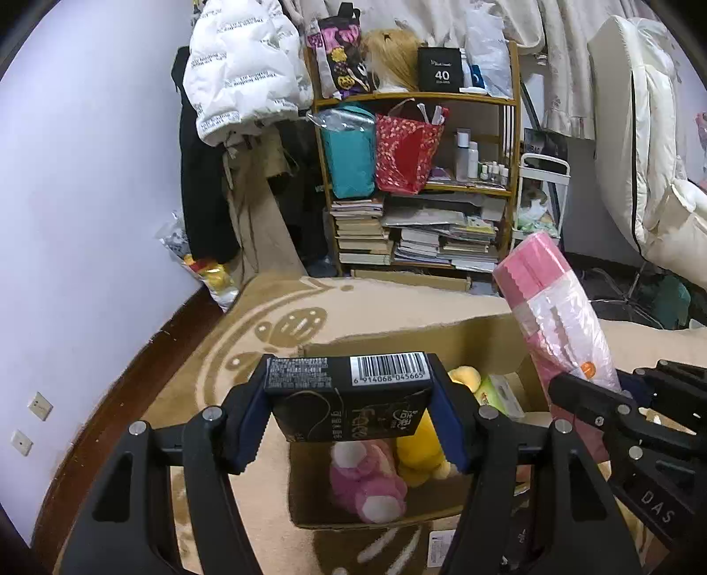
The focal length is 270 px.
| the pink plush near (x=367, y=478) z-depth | 133 millimetres. |
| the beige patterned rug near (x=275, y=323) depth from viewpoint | 428 millimetres. |
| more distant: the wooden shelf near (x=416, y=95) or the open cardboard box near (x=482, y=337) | The wooden shelf. |
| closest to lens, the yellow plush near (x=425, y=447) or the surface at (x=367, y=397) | The surface at (x=367, y=397). |
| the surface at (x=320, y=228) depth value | 1117 millimetres. |
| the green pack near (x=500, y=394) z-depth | 188 millimetres. |
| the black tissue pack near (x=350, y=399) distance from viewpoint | 95 millimetres. |
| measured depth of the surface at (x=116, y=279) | 733 millimetres. |
